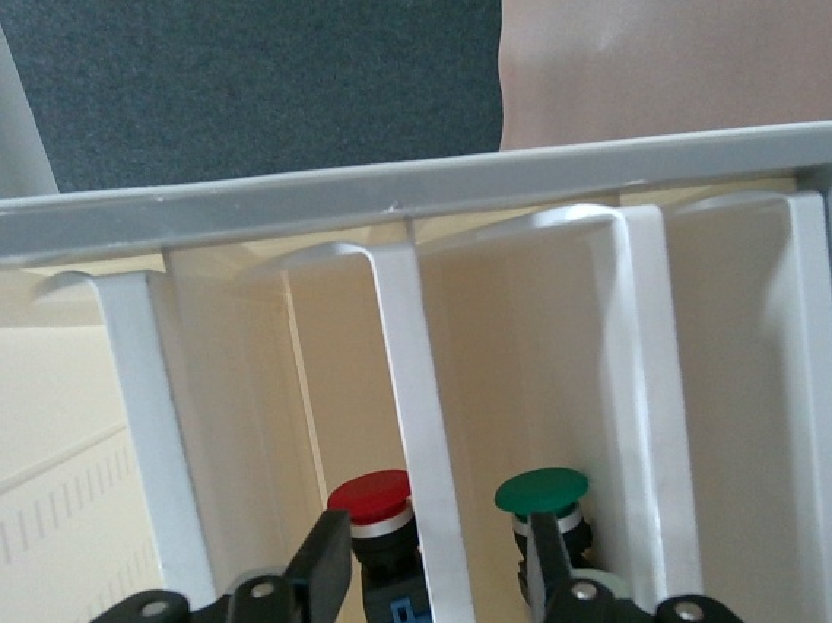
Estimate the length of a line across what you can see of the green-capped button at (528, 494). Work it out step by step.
Actual span ≈ 3.9 cm
Edges: (494, 497), (588, 489)
Span in the image = √((588 - 494)² + (497 - 489)²) = 94 px
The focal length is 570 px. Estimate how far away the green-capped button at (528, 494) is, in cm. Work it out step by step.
Depth = focal length × actual span / span in the image = 570 × 3.9 / 94 = 23.6 cm
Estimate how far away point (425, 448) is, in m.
0.157
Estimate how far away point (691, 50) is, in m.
0.261
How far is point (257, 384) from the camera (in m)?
0.256
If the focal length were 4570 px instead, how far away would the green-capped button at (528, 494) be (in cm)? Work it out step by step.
Depth = focal length × actual span / span in the image = 4570 × 3.9 / 94 = 189.6 cm
